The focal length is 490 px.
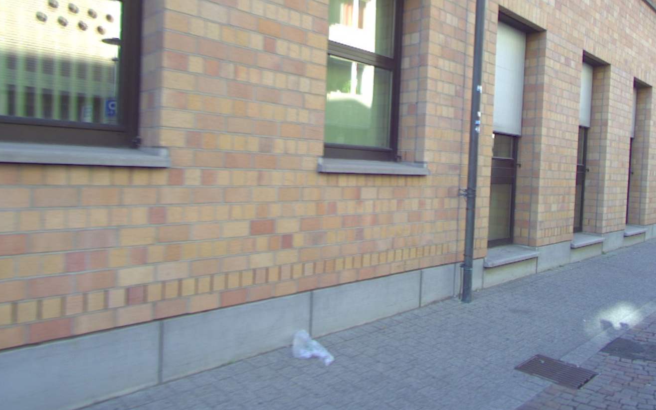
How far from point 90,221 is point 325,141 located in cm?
200

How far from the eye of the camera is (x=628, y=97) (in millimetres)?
10072

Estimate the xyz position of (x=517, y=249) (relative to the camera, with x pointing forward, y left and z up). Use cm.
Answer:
(734, -277, -61)

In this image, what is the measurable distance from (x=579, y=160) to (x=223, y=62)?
22.9ft

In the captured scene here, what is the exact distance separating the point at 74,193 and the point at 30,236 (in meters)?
0.32

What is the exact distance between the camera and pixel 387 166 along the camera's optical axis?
479 centimetres

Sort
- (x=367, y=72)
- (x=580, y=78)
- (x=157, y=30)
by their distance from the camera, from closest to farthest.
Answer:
(x=157, y=30) → (x=367, y=72) → (x=580, y=78)

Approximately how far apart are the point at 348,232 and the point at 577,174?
22.7 feet

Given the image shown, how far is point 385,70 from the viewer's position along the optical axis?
18.5 feet

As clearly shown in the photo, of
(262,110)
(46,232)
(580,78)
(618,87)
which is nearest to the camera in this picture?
(46,232)

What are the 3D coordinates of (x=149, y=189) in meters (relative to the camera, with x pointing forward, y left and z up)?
(3.19, 1.16, 0.10)

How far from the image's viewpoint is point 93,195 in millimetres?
2970

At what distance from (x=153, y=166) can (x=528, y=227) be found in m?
6.16

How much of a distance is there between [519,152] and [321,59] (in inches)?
181

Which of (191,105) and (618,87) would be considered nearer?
(191,105)

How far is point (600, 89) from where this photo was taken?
955cm

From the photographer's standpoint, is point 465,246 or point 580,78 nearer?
point 465,246

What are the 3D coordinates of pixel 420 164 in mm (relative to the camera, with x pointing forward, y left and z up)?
(5313, -987, 419)

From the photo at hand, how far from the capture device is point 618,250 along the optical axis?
9.94 metres

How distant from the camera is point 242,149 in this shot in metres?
3.67

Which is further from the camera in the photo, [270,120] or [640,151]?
[640,151]

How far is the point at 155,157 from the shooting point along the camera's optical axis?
3.14 m

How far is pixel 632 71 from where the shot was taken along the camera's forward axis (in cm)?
1016
